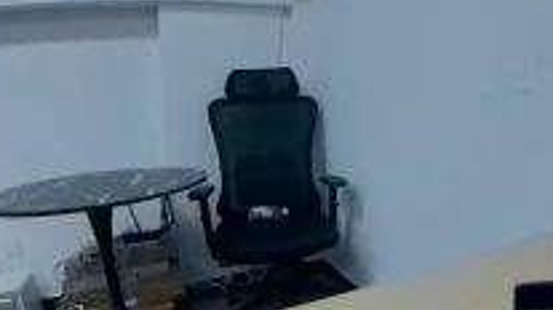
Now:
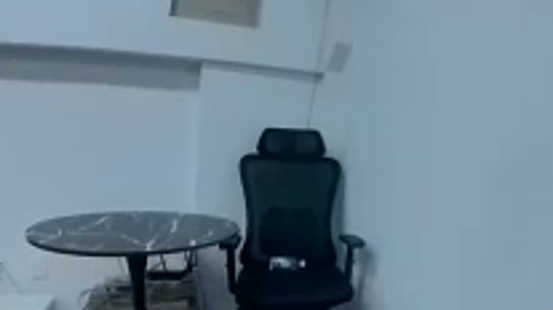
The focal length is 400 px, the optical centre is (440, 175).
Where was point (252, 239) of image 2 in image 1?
[228, 190]
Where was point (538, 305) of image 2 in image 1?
[539, 231]
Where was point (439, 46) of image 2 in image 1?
out of view
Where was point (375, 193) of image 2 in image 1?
[354, 126]
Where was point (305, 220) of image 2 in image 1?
[284, 164]
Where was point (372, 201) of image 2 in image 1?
[352, 135]
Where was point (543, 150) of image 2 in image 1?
[535, 49]
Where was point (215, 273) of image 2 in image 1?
[191, 229]
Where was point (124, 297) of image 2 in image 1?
[97, 264]
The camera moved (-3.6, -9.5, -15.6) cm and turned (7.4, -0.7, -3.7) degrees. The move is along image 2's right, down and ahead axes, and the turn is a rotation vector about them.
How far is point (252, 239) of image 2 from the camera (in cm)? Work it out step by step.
Match in image 1: (228, 190)
Lens distortion: too large to triangulate
Depth ~ 195.2 cm
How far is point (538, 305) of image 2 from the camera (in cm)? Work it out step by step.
Match in image 1: (539, 231)
Lens distortion: too large to triangulate
Depth ~ 111.4 cm
